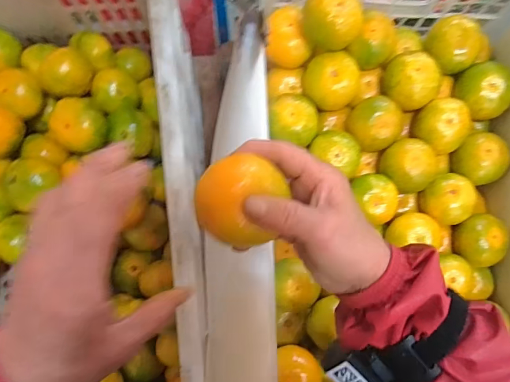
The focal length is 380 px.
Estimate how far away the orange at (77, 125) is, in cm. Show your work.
Edge pixels: (47, 125), (107, 125)
Real size ~ 7.8 cm
Size in the image = 107 - 47 = 60 px
Distance = focal length * real size / size in the image = 380 * 7.8 / 60 = 49.4 cm
